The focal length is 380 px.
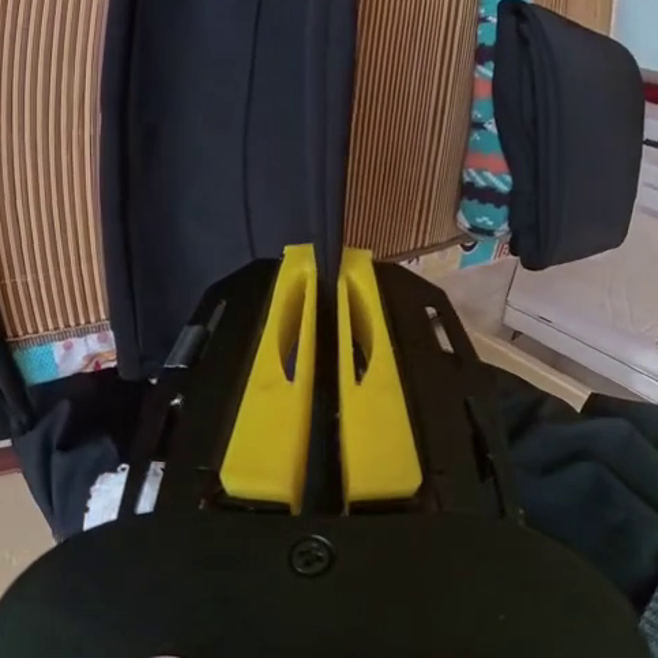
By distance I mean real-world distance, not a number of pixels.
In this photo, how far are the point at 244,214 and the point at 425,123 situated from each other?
26.3 centimetres

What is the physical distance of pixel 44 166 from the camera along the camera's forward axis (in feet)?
0.641

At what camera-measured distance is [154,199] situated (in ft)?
0.791

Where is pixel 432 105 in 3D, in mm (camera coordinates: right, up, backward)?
(124, 258, -389)

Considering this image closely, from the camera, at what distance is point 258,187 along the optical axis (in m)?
0.271

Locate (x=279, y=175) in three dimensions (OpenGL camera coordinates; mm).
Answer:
(-37, 115, -272)

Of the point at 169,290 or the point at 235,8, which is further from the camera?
the point at 169,290

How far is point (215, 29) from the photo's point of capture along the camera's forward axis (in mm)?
201

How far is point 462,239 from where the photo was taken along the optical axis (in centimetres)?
55.3

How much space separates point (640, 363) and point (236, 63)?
2415 millimetres

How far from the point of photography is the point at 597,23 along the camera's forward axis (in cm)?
53.9

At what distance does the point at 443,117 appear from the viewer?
1.344ft

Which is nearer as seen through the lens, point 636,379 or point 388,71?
point 388,71

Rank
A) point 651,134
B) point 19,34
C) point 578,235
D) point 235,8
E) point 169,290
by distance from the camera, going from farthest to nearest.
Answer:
point 651,134 > point 578,235 > point 169,290 > point 235,8 > point 19,34

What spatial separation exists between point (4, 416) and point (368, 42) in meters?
0.471

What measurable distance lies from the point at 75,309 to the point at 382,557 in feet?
0.940

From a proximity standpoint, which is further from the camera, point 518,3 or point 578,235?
point 578,235

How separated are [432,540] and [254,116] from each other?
27.5 cm

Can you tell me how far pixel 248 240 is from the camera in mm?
288

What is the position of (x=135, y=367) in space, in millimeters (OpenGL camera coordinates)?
(-154, -35, -288)

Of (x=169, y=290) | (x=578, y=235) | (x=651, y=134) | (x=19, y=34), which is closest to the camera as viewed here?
(x=19, y=34)

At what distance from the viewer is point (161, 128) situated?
0.722ft

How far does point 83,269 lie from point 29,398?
4.93 inches
